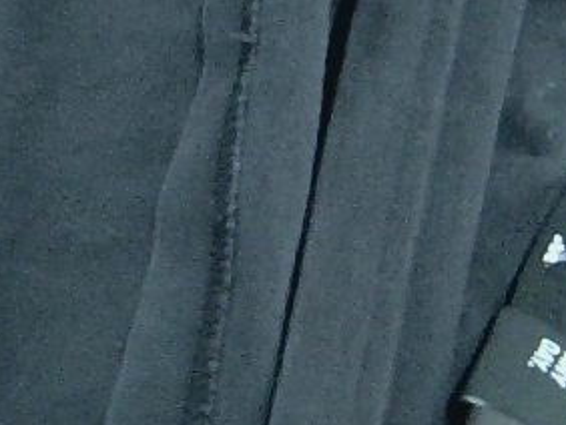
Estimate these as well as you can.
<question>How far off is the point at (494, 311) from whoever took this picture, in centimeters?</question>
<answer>18.6 centimetres.</answer>
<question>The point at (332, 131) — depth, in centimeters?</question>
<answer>19.2 centimetres.</answer>
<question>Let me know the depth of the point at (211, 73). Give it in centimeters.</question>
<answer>19.9 centimetres.</answer>
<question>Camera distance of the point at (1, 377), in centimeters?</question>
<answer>17.9 centimetres.</answer>
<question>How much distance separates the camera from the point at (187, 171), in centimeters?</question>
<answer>19.2 centimetres.</answer>
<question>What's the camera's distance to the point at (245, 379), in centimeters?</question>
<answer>17.1 centimetres.</answer>
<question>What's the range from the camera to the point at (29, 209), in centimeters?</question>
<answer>19.0 centimetres.</answer>
